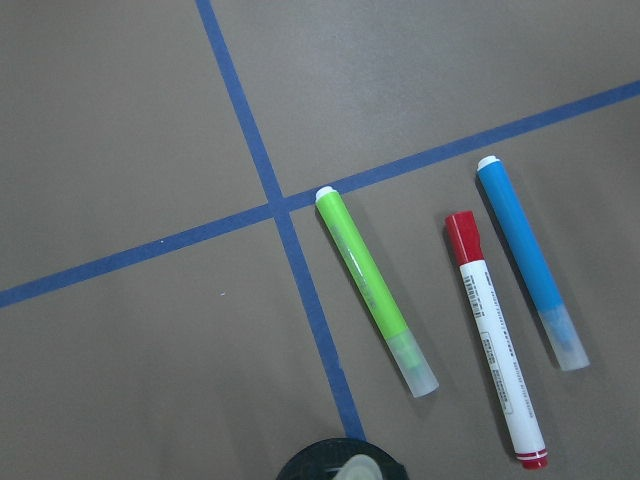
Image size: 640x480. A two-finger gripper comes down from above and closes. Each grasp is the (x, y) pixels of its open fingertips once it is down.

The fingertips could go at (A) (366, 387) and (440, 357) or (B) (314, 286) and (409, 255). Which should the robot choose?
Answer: B

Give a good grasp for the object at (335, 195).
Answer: [[343, 300], [398, 273]]

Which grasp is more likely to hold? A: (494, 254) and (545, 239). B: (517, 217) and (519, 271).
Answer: A

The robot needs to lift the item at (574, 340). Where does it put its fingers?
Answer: [[497, 268], [553, 250]]

